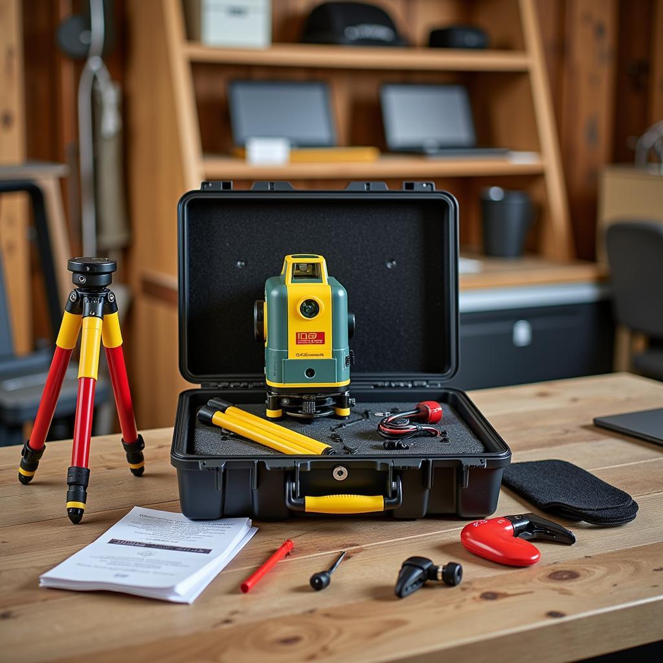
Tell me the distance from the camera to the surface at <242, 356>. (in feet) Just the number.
6.3

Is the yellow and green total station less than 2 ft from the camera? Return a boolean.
false

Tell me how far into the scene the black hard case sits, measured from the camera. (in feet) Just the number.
6.4

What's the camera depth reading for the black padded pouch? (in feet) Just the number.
5.7

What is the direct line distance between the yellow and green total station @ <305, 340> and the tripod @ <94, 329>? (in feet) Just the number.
0.8

